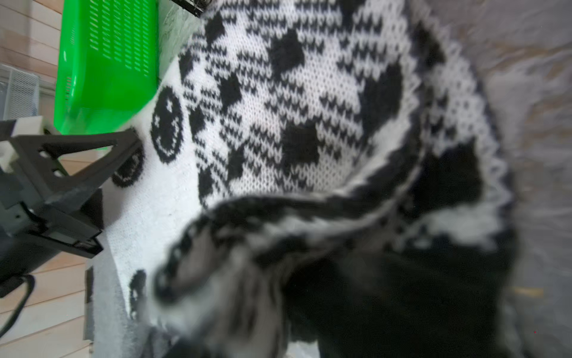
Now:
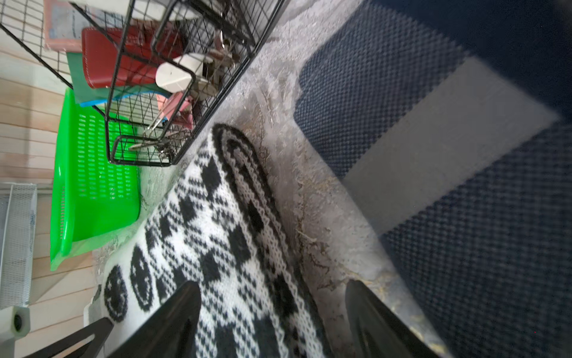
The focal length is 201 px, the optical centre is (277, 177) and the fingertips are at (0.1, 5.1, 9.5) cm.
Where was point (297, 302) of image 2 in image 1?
[449, 47]
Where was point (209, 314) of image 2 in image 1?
[275, 116]
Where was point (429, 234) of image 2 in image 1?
out of view
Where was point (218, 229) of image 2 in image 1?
out of view
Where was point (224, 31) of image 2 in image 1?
out of view
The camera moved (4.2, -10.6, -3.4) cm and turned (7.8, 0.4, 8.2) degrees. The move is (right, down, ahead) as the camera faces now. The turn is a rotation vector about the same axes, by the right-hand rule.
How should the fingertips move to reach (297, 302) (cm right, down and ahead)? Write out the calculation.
Match in image 1: (449, 47)
Lens distortion: small
Corrected for the turn = (449, 47) rotated by (-7.8, -0.4, -8.2) degrees = (416, 63)
Parallax in y = 63 - 302 = -239 px
Pixels from centre = 63 - 177 = -114 px
Depth = (focal length * move down - pixels from centre * move ahead) / parallax = (201 * (-10.6) - (-114) * (-3.4)) / (-239) = (-2130.6 - 387.6) / (-239) = -2518.2 / (-239) = 10.5 cm
Right of the camera ~ 1.1 cm
Down from the camera ~ 6.1 cm
Offset = (right, down, depth) - fingertips = (1.1, 6.1, 10.5) - (0.1, 5.1, 9.5) = (1.0, 1.0, 1.0) cm
Would the fingertips close on that exact spot? maybe
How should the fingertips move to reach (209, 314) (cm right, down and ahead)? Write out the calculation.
Match in image 1: (275, 116)
Lens distortion: small
Corrected for the turn = (275, 116) rotated by (-7.8, -0.4, -8.2) degrees = (267, 146)
Parallax in y = 146 - 314 = -168 px
Pixels from centre = 146 - 177 = -31 px
Depth = (focal length * move down - pixels from centre * move ahead) / parallax = (201 * (-10.6) - (-31) * (-3.4)) / (-168) = (-2130.6 - 105.4) / (-168) = -2236 / (-168) = 13.3 cm
Right of the camera ~ -4.5 cm
Down from the camera ~ 8.5 cm
Offset = (right, down, depth) - fingertips = (-4.5, 8.5, 13.3) - (0.1, 5.1, 9.5) = (-4.6, 3.4, 3.8) cm
Would the fingertips close on that exact spot? no
